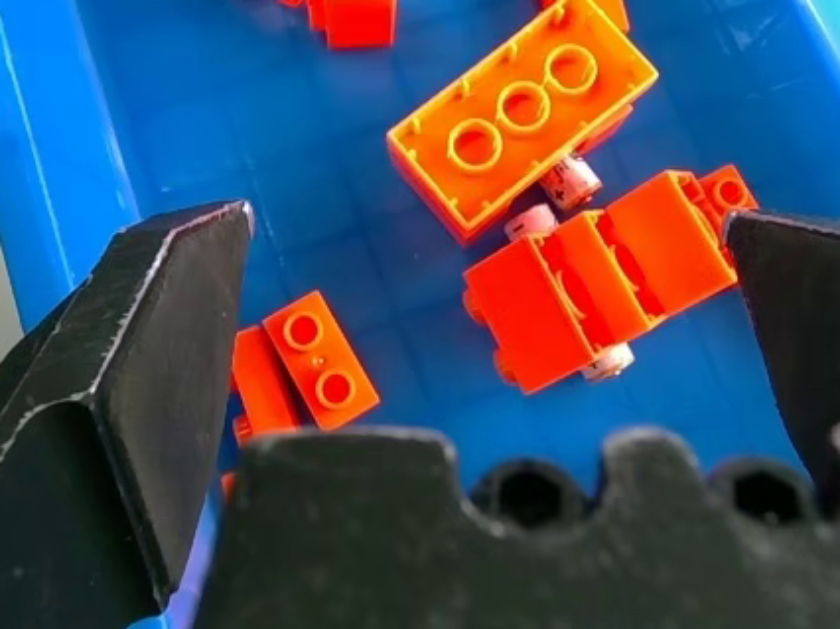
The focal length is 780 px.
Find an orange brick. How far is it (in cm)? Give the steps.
Position in the image: (312, 346)
Edge pixels: (293, 378), (350, 346)
Span in pixels = √((350 − 293)² + (378 − 346)²) = 65 px
Physical span ≈ 1.5 cm
Depth = focal length × physical span ÷ span in pixels = 780 × 1.5 ÷ 65 = 18.0 cm
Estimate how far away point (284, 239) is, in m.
0.201
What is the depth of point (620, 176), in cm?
21.5
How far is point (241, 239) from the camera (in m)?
0.108
